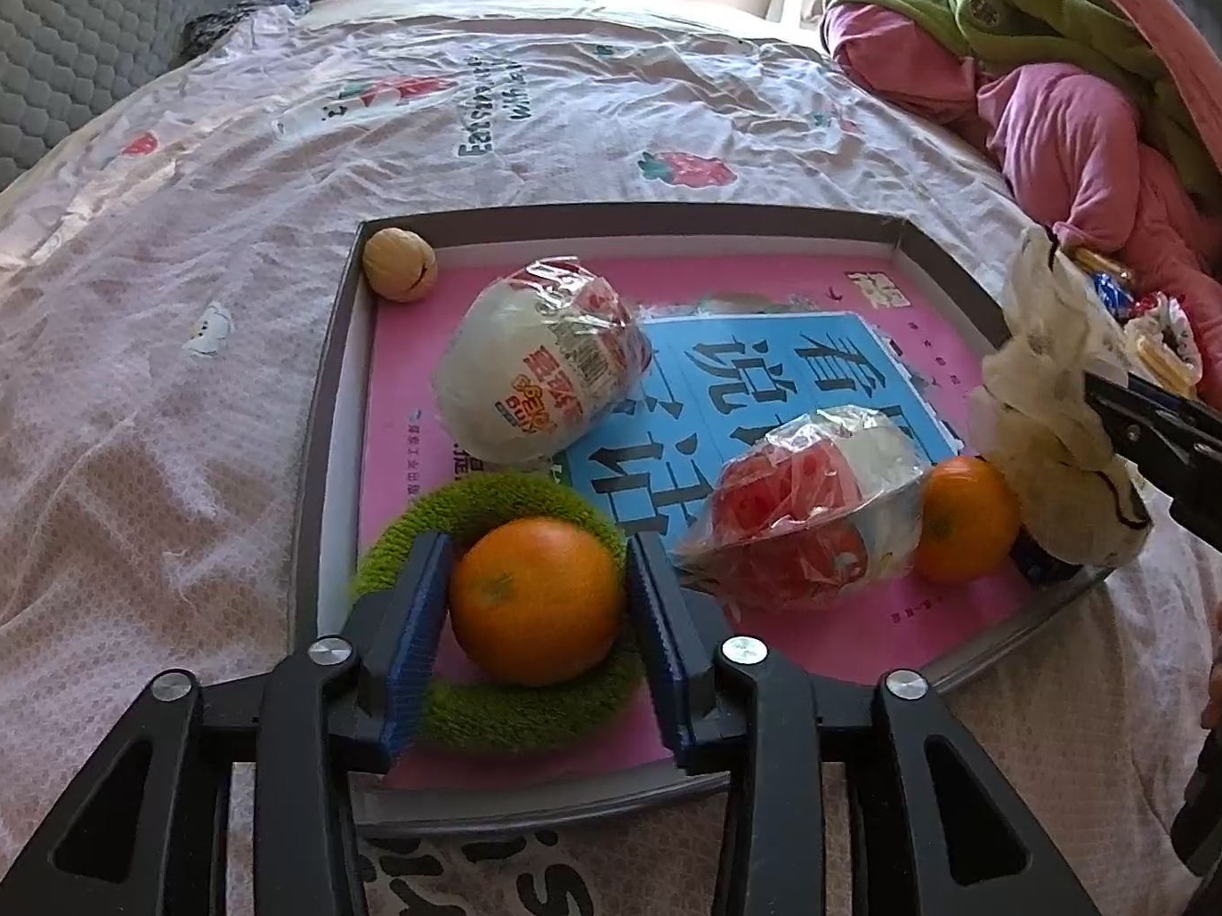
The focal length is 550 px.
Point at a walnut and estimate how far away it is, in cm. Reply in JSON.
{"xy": [398, 264], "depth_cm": 21.2}
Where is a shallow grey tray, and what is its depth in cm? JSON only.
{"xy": [323, 417], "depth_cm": 15.2}
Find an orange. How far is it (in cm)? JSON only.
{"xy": [535, 613], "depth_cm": 9.5}
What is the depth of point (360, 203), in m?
0.284
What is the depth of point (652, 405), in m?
0.192
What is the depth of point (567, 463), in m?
0.175
